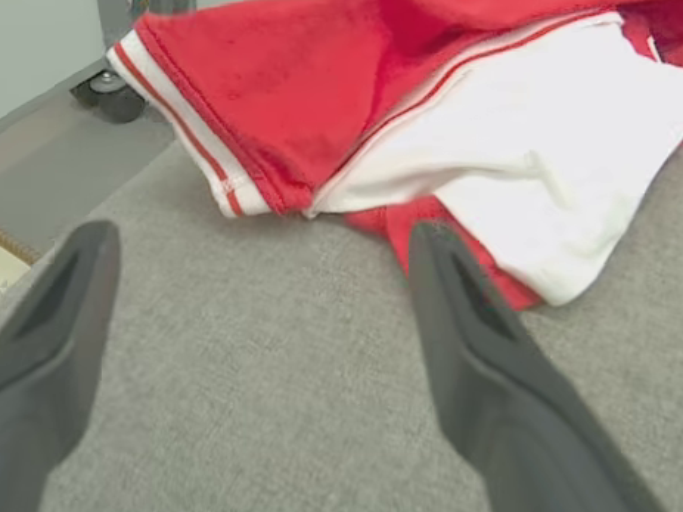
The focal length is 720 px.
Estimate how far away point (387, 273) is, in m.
0.26
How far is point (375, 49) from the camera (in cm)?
29.5
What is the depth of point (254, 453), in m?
0.22
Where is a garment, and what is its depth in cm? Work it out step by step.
Position in the image: (483, 105)
Endpoints: (180, 140), (682, 140)
Size in the image = 682 - 180 = 502 px
Physical size ≈ 18.3 cm
Depth = focal length * physical size / size in the image = 720 * 18.3 / 502 = 26.2 cm
